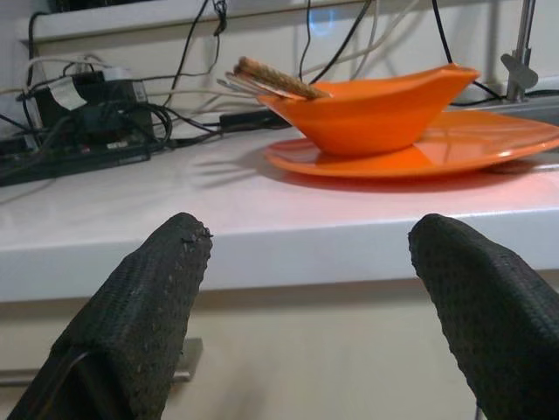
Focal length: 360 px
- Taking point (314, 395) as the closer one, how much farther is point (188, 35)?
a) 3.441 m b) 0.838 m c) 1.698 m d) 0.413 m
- d
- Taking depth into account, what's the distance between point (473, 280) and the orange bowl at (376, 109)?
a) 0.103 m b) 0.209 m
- b
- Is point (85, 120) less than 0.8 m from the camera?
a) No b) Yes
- b
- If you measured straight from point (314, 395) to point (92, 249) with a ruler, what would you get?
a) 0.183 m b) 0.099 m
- a
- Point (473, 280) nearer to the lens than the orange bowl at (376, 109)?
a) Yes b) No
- a
